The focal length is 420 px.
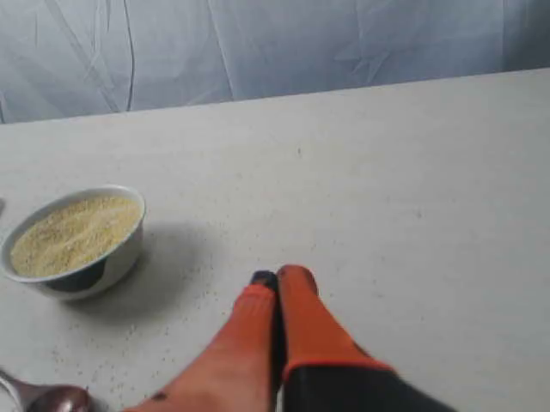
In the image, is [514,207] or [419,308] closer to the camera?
[419,308]

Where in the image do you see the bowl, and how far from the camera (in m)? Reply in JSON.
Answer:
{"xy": [76, 241], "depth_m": 0.383}

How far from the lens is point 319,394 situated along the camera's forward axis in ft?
0.20

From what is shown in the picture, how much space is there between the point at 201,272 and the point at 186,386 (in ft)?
1.08

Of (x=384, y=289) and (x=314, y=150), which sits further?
(x=314, y=150)

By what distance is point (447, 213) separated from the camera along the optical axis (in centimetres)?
41.2

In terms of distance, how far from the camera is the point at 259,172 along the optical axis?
20.47 inches

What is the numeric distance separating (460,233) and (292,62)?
499mm

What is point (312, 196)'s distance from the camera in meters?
0.46

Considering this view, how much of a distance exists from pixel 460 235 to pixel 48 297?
14.11 inches

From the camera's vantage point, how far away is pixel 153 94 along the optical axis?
0.87 m

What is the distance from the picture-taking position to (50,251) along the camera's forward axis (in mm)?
377

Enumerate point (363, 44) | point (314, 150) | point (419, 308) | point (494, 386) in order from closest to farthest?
1. point (494, 386)
2. point (419, 308)
3. point (314, 150)
4. point (363, 44)

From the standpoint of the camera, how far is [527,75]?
0.65m

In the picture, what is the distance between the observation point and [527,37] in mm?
704

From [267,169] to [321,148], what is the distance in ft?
0.26

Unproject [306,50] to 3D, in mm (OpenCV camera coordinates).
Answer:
(59, -248, 766)

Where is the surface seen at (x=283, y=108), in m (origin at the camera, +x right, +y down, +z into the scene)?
(0.015, -0.125, 0.667)
